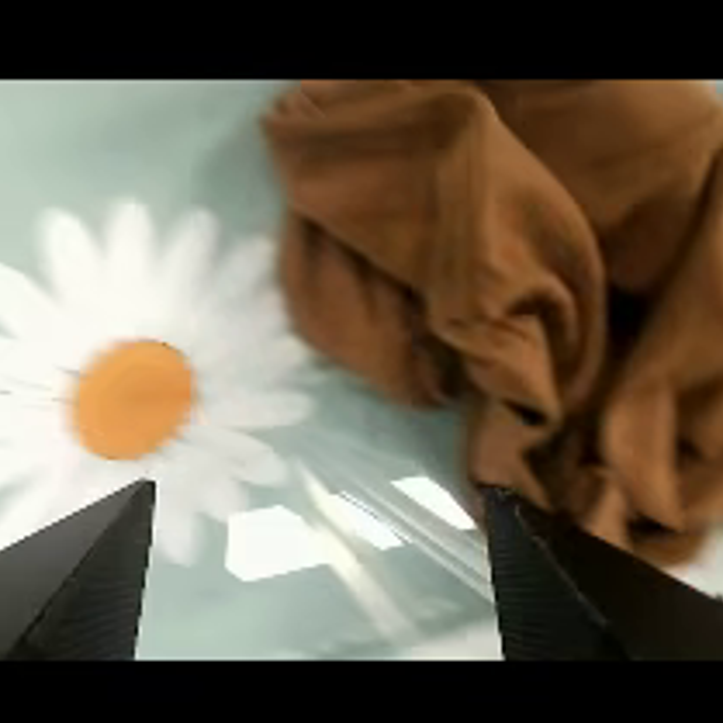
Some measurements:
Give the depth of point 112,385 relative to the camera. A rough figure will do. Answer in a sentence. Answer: Point 112,385 sits 24 cm from the camera.
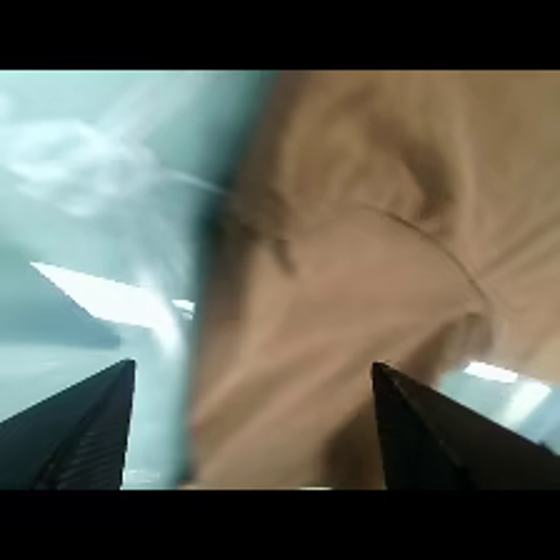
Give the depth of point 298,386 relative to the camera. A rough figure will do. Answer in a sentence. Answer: Point 298,386 sits 27 cm from the camera.
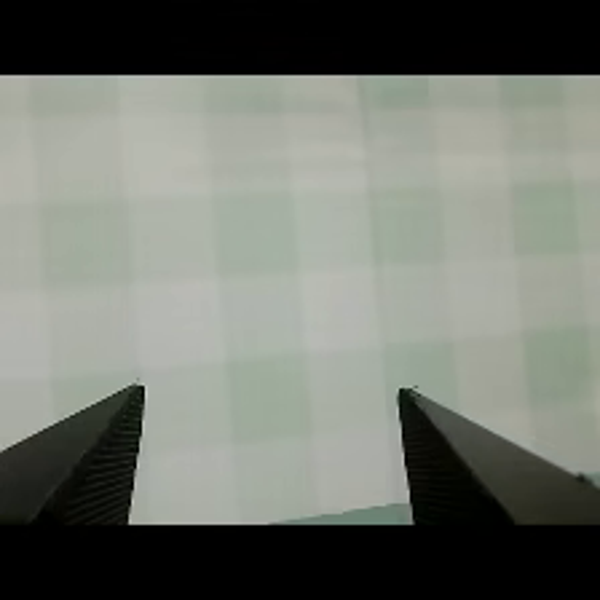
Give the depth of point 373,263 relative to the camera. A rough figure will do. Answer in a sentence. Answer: Point 373,263 sits 32 cm from the camera.
